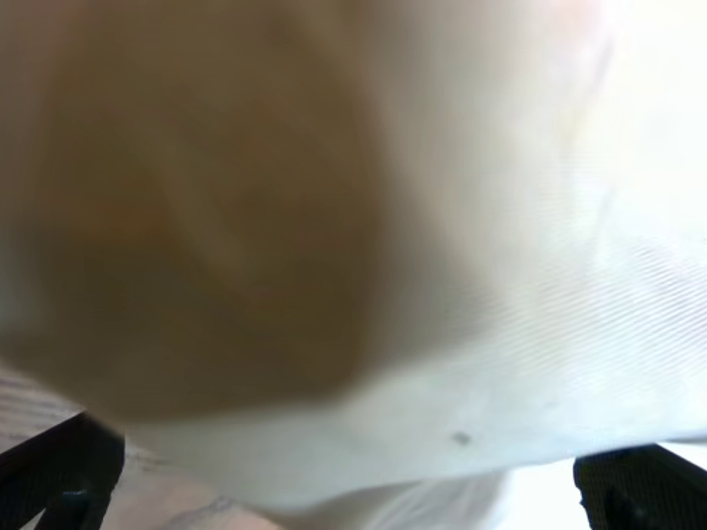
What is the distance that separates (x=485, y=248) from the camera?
124mm

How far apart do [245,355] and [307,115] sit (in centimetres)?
5.8

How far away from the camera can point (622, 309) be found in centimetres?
13.7

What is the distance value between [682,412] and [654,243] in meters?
0.062

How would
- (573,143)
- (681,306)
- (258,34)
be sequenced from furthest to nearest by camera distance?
(681,306) → (573,143) → (258,34)

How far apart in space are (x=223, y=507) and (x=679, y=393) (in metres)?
0.143

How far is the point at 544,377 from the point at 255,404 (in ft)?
0.268

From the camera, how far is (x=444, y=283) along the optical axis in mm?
124

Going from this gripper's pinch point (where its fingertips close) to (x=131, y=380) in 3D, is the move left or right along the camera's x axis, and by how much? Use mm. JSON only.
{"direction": "left", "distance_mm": 51}

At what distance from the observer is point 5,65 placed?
3.49 inches

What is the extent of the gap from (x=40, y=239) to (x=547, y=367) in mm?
132

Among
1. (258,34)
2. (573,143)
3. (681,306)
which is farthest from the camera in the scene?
(681,306)

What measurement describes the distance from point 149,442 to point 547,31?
0.136 metres

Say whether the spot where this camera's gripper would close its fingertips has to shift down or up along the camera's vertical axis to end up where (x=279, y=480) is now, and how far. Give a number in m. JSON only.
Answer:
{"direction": "down", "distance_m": 0.026}

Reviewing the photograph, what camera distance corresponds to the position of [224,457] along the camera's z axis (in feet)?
0.410

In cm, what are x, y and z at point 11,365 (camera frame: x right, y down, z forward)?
(-7.6, 2.2, 10.5)

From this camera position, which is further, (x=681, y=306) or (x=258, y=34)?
(x=681, y=306)

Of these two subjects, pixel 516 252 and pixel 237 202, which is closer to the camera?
pixel 237 202

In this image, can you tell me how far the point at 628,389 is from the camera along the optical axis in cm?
14.5

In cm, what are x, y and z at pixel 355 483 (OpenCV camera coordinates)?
(0.1, 6.3, 13.8)

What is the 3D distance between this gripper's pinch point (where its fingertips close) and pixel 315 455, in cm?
4.1

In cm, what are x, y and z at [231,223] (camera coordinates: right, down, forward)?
(-2.7, -0.9, 10.7)

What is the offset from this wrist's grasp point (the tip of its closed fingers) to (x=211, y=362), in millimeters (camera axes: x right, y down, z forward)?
(-33, -10, 20)

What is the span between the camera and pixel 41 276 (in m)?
0.101

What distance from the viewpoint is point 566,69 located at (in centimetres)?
11.1

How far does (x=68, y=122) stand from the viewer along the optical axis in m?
0.094

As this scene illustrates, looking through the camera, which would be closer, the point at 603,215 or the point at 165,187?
the point at 165,187
